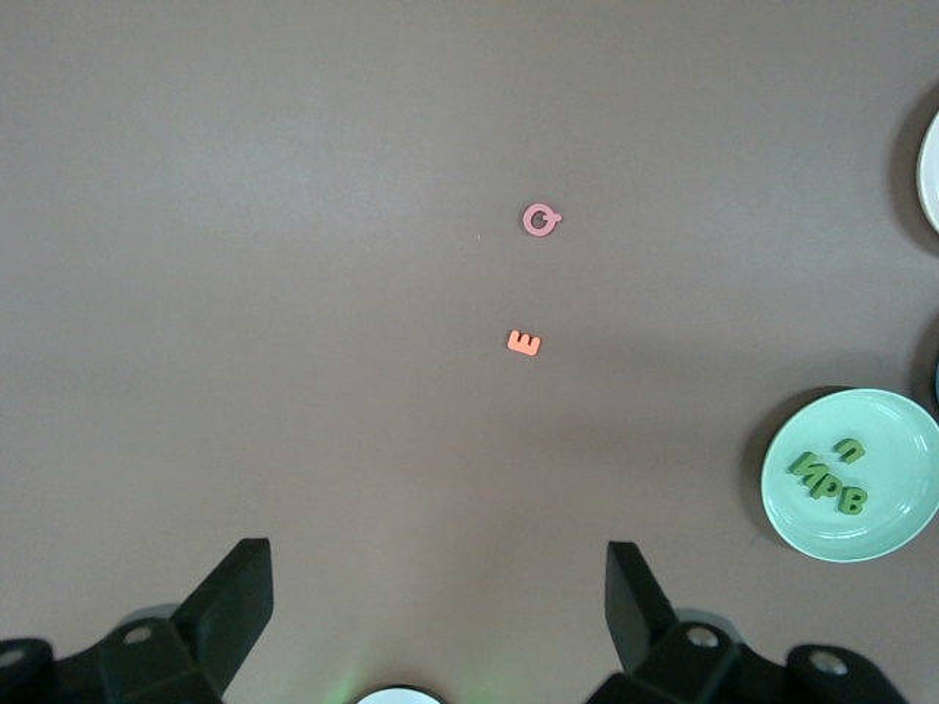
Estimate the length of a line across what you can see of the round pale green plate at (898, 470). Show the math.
Real size ≈ 19.5 cm
Edge pixels: (850, 390), (850, 561)
Apparent size = 561 - 390 = 171 px
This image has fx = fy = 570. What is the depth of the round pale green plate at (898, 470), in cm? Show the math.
Distance = focal length · real size / apparent size = 570 · 19.5 / 171 = 65.0 cm
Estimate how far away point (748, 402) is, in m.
0.62
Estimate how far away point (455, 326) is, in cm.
61.8
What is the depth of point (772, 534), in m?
0.65
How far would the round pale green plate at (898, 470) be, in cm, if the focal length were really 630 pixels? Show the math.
Distance = focal length · real size / apparent size = 630 · 19.5 / 171 = 71.8 cm
